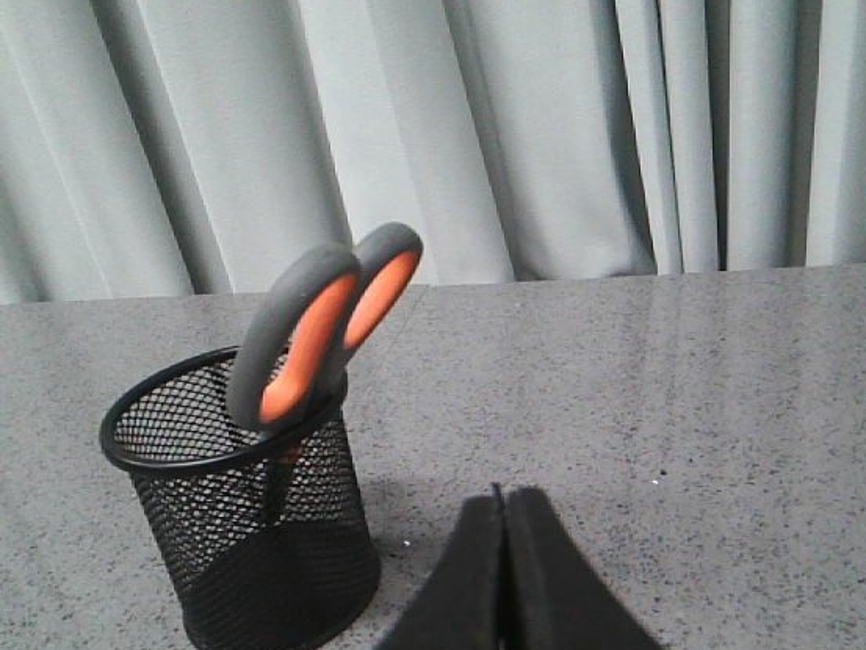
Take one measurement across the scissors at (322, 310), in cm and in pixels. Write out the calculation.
Actual span ≈ 7.1 cm
Edges: (245, 427), (377, 229)
Span in the image = √((377 − 245)² + (427 − 229)²) = 238 px
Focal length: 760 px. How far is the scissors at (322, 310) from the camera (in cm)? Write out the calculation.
Depth = focal length × actual span ÷ span in the image = 760 × 7.1 ÷ 238 = 22.7 cm
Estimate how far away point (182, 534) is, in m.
0.267
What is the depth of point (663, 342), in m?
0.494
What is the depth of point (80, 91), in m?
0.599
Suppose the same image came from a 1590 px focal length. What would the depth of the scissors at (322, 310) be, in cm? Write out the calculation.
Depth = focal length × actual span ÷ span in the image = 1590 × 7.1 ÷ 238 = 47.4 cm
